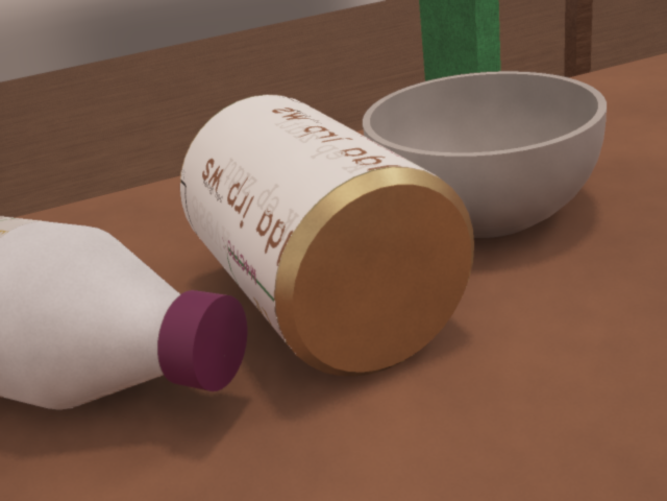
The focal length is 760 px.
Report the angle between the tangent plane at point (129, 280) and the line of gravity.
64 degrees

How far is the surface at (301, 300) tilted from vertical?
0 degrees

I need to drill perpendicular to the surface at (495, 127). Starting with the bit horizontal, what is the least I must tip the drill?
24 degrees

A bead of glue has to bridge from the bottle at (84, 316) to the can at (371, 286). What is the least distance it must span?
0.6 cm

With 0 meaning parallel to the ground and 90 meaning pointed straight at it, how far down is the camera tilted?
29 degrees

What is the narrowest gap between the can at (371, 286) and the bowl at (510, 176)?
0.7 cm

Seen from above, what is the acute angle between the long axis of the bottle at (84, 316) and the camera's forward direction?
61 degrees

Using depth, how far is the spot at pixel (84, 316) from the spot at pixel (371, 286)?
8.9 cm

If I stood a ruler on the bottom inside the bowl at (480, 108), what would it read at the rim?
4.6 cm

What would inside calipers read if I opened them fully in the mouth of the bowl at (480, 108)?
9.8 cm

